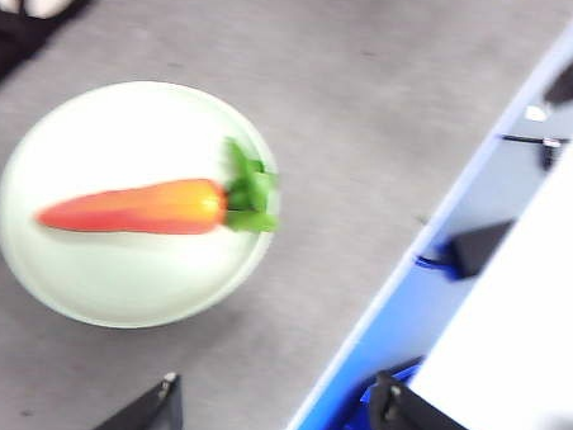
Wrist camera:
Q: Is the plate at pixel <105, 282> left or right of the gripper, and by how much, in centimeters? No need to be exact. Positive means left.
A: +13
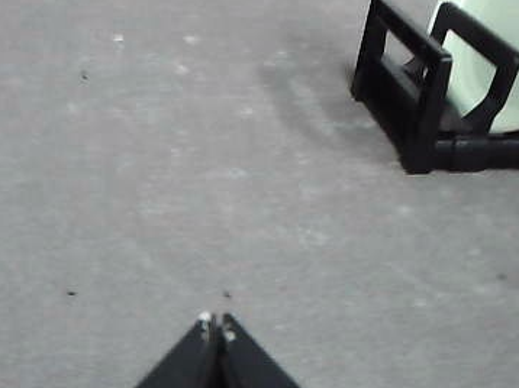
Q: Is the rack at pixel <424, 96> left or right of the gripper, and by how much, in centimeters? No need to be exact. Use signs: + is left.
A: -13
